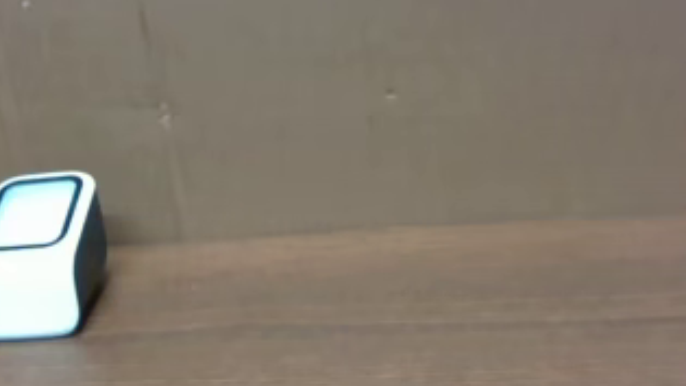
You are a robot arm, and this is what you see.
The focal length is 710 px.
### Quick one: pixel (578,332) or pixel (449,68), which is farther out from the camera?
pixel (449,68)

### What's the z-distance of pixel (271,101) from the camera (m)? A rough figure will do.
about 0.60 m

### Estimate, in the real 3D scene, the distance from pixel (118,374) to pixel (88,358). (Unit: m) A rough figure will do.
about 0.03 m

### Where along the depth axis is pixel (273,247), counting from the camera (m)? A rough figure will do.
about 0.61 m

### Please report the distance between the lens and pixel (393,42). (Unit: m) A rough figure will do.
about 0.58 m

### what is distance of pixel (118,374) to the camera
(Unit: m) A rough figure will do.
about 0.44 m

